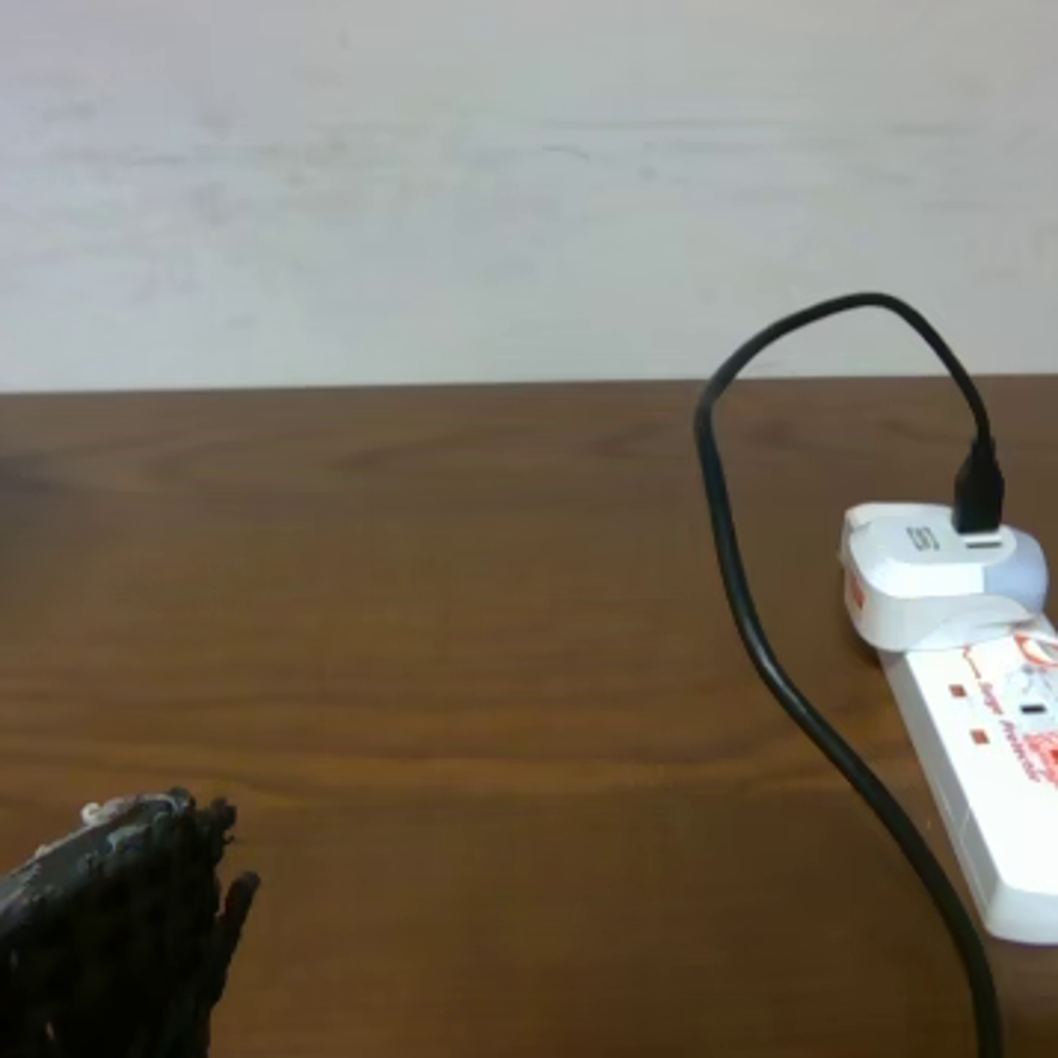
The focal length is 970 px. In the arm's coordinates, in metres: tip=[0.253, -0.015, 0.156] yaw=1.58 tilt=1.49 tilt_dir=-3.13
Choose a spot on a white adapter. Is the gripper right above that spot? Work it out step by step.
White adapter: pixel (1050, 801)
Spot straight below the gripper: below the image
Error right in the image ≈ 0.109 m
Error up in the image ≈ 0.146 m
Image right, in the arm's axes = (cos(yaw), sin(yaw)) = (cos(1.58), sin(1.58)) = (-0.009, 1.000)
Image up, in the arm's axes = (-sin(yaw), cos(yaw)) = (-1.000, -0.009)
Move = error right × image right + error up × image up = 0.109 × (-0.009, 1.000) + 0.146 × (-1.000, -0.009) = (-0.147, 0.108) m
Goal = tip + move = (0.253, -0.015) + (-0.147, 0.108) = (0.106, 0.093) m
Distance to move = √((-0.147)² + 0.108²) = 0.182 m
Lined up (within 0.02 m)? 0.182 ≥ 0.02, so no
